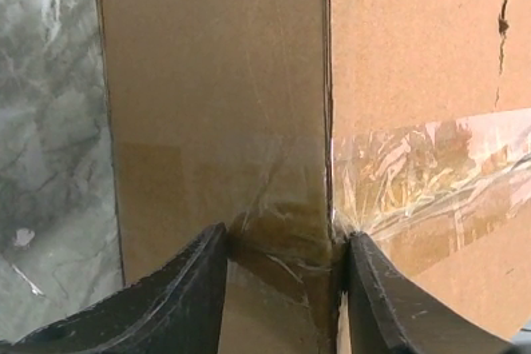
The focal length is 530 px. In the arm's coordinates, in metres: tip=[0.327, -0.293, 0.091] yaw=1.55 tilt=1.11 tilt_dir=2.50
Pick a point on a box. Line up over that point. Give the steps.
Box: at (328, 74)
Spot straight below the gripper: (134, 213)
Offset right in the picture ≈ -0.011 m (measured parallel to the ground, though from here the point appears right of the landing spot)
Offset up in the picture ≈ 0.044 m
Picture right, in the arm's axes = (cos(yaw), sin(yaw)) = (cos(1.55), sin(1.55)) = (0.021, 1.000)
Picture up, in the arm's axes = (-sin(yaw), cos(yaw)) = (-1.000, 0.021)
Move = offset right · picture right + offset up · picture up = -0.011 · (0.021, 1.000) + 0.044 · (-1.000, 0.021) = (-0.044, -0.010) m
New position = tip + move = (0.327, -0.293) + (-0.044, -0.010) = (0.283, -0.303) m
Length of the move = √((-0.044)² + (-0.010)²) = 0.045 m
Lined up to begin with (within 0.02 m)? 0.045 ≥ 0.02, so no
